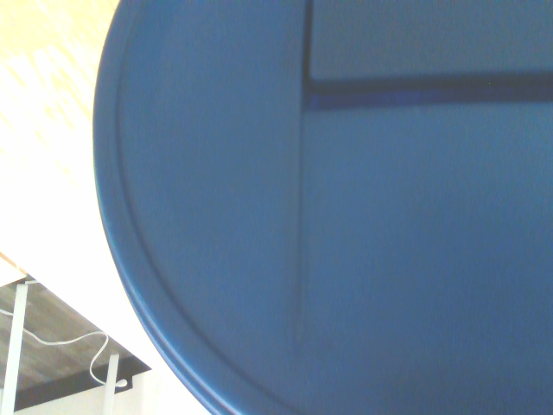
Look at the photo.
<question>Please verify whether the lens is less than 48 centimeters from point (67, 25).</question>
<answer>Yes</answer>
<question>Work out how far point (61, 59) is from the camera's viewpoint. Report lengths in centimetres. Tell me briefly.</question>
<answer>Looks like 32.2 centimeters.</answer>
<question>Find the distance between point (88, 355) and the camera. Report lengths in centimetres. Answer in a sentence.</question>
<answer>The depth is 233.6 centimeters.</answer>
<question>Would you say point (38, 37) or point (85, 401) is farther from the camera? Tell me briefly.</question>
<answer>Point (85, 401).</answer>
